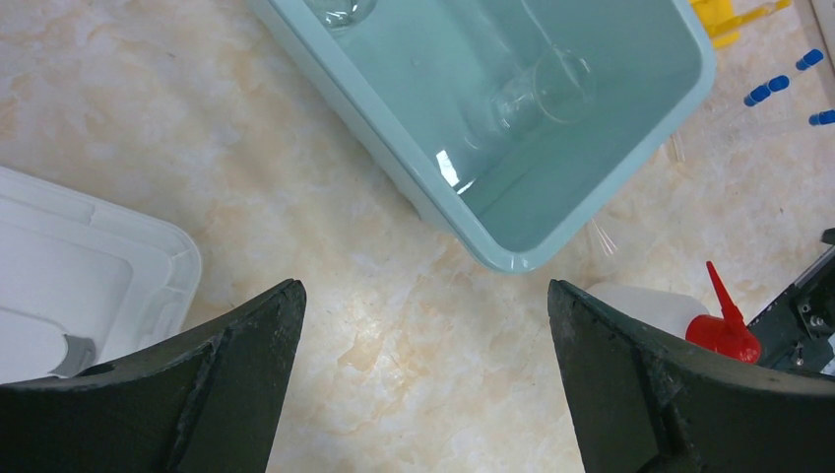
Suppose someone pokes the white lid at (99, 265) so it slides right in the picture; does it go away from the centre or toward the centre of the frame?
Toward the centre.
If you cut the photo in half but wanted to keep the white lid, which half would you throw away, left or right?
Right.
